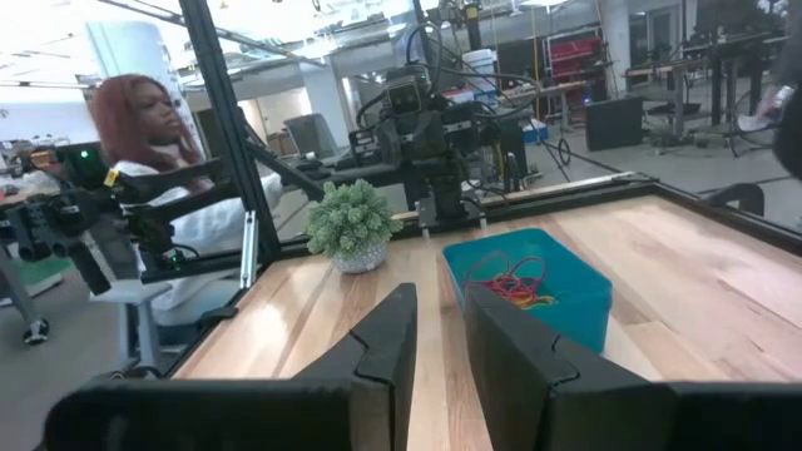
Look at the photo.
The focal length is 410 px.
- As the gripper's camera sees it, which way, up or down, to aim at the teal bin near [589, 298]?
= down
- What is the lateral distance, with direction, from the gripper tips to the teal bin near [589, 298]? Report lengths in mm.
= 143 to the right
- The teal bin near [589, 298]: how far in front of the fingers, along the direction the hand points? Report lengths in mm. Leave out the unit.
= 199
